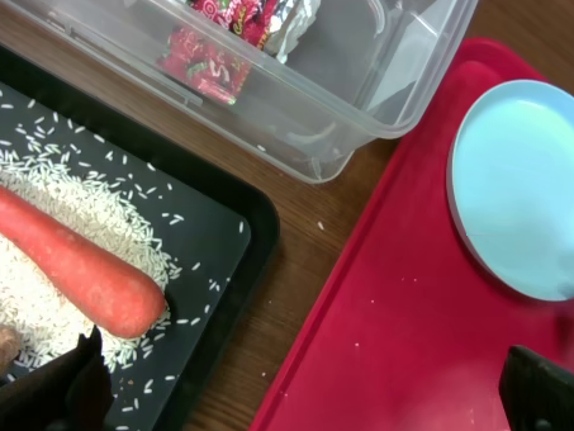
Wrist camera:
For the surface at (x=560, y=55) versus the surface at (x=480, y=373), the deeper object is the surface at (x=560, y=55).
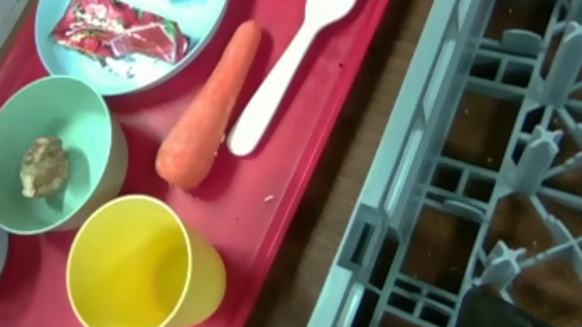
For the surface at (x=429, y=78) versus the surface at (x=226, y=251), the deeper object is the surface at (x=226, y=251).
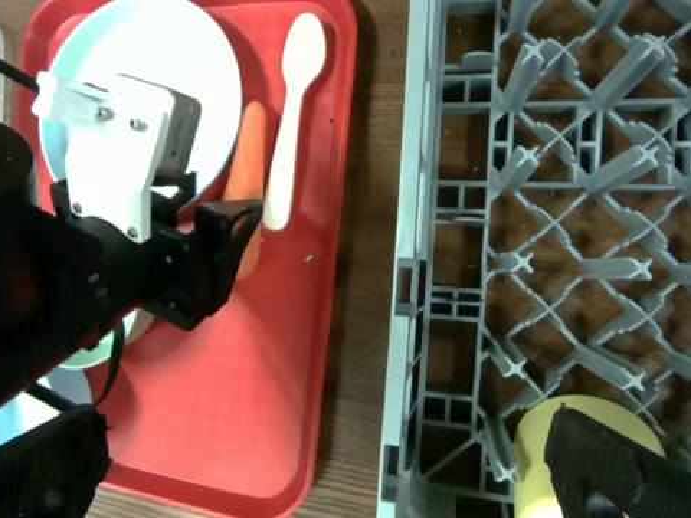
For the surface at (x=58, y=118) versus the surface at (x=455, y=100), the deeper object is the surface at (x=455, y=100).
